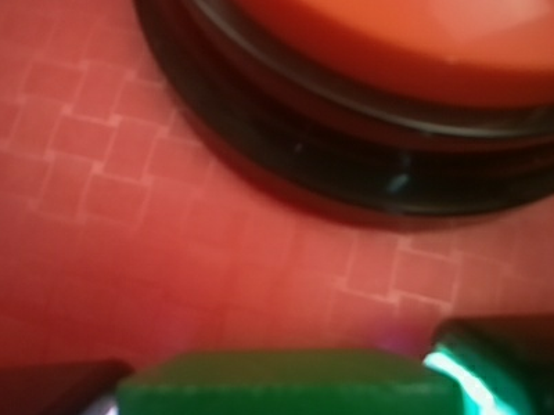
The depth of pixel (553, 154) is 6.2 cm.
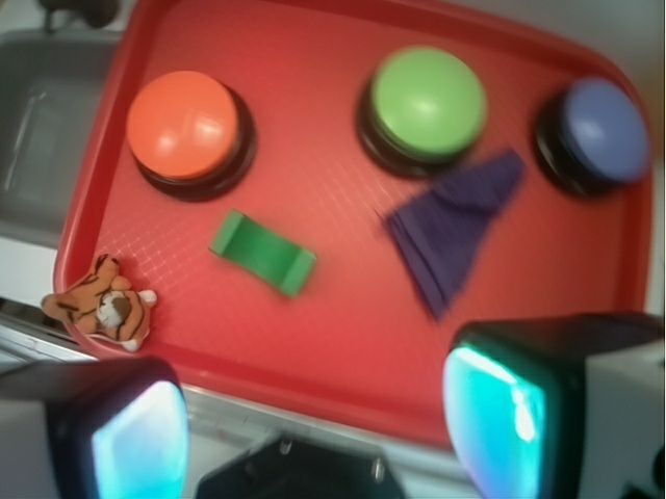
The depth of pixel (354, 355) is 23.1 cm.
